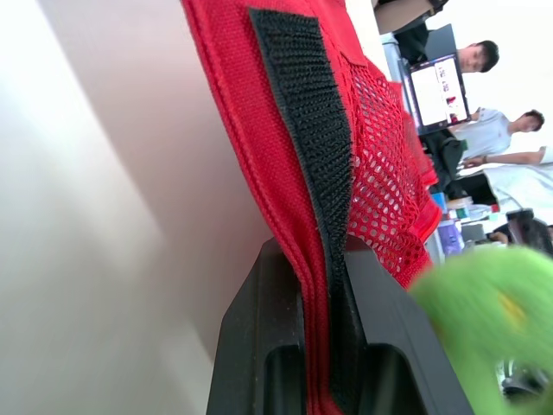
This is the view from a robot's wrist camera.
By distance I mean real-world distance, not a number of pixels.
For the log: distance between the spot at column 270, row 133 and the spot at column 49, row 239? 5.5 centimetres
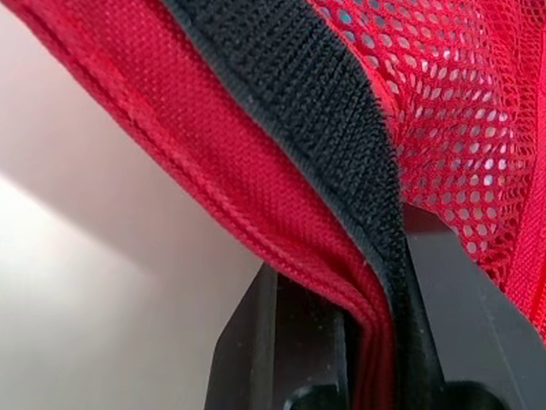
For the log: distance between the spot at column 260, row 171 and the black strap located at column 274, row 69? 1.2 centimetres
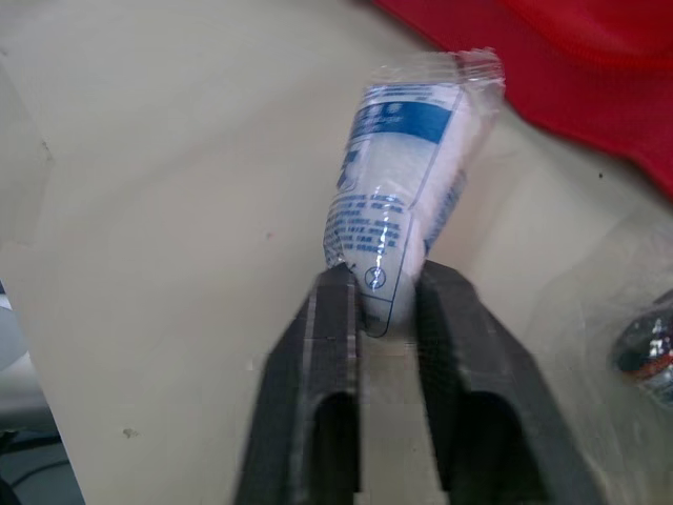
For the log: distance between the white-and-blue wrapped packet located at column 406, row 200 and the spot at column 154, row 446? 8.6 centimetres
